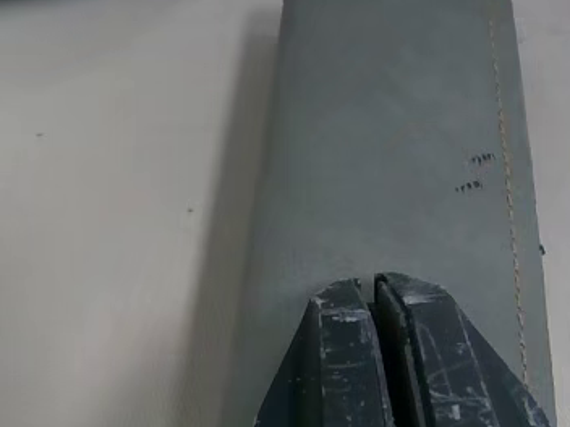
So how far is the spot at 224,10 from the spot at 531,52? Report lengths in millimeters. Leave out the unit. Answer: 85
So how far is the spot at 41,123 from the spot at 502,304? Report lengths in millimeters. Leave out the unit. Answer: 118
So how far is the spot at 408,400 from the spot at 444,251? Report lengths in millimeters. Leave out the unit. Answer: 46
